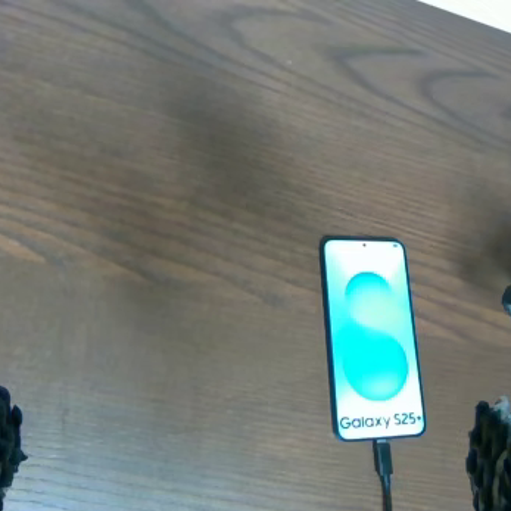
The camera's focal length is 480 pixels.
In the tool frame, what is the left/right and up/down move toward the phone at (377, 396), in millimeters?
Move the gripper 100 millimetres to the right and 180 millimetres down.

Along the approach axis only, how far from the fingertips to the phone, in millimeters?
Approximately 216 millimetres.

